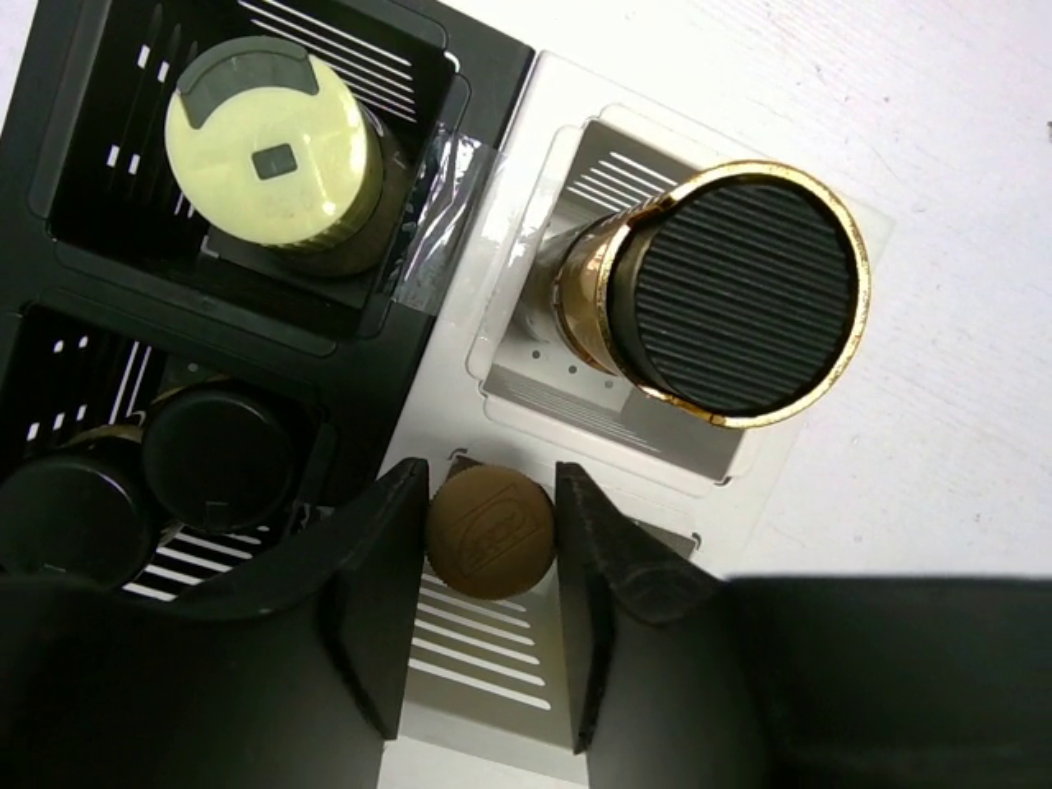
Prompt: What's the black cap at [221, 461]'s width (cm)? Tell me briefly.
Response: The black cap at [221, 461]: about 3.8 cm.

Prompt: Tell me the distance from the camera to the black cap at [221, 461]. Use cm. Tell me briefly.
Response: Looks like 16.4 cm.

